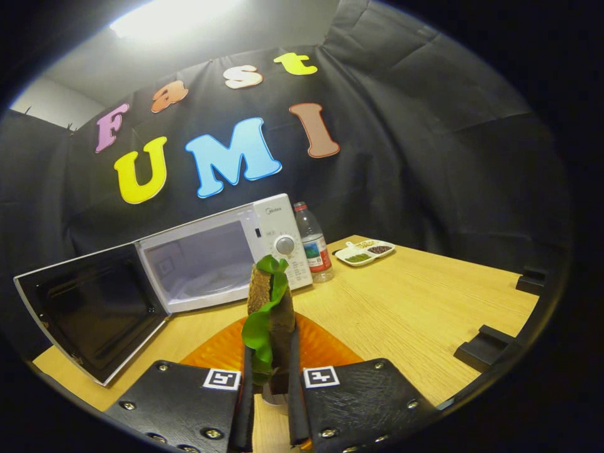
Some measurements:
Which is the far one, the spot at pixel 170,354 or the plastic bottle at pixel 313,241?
I think the plastic bottle at pixel 313,241.
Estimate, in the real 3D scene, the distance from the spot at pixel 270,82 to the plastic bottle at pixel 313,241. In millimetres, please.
Around 891 mm, point to point.
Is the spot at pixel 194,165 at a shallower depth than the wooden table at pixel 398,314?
no
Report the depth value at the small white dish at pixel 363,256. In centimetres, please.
That's 54.0 cm.
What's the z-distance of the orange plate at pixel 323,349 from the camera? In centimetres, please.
The orange plate at pixel 323,349 sits about 8.6 cm away.
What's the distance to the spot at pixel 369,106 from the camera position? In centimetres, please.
Roughly 75.2 cm from the viewpoint.
